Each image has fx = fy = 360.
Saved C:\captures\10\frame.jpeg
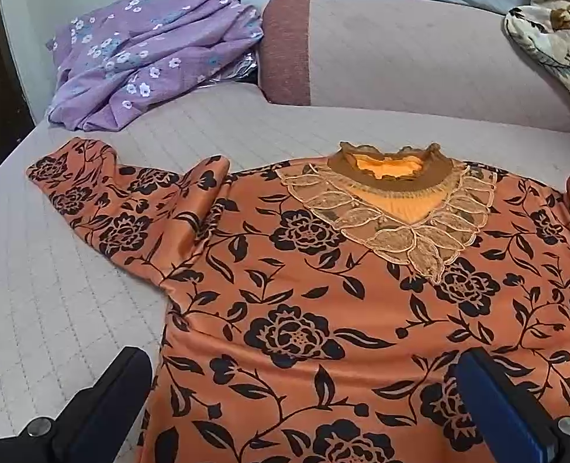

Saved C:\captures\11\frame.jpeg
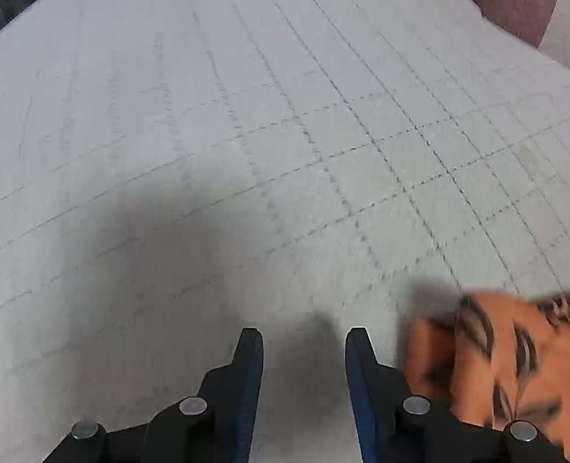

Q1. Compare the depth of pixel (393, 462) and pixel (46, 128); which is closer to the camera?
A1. Pixel (393, 462).

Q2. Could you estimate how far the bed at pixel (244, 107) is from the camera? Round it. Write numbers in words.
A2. Seven inches.

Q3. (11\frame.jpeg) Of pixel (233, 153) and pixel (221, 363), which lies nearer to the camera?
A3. Pixel (221, 363).

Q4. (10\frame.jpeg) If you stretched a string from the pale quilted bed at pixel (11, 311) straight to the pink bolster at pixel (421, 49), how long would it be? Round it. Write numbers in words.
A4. Twenty-eight inches.

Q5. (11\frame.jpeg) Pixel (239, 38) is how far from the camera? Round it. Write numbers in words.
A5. Nine inches.

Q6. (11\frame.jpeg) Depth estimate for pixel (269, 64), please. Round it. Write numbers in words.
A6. Eight inches.

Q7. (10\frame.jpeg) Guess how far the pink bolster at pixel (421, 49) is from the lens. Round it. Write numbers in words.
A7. Twenty-two inches.

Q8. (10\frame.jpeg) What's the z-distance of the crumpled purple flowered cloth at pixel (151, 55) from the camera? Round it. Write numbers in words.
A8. Twenty-two inches.

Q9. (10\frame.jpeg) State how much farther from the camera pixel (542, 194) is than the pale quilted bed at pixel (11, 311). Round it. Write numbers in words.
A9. Three inches.

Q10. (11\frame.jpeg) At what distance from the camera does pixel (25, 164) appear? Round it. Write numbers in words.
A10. Seven inches.

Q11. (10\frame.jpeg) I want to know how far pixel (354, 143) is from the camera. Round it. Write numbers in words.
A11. Twenty inches.

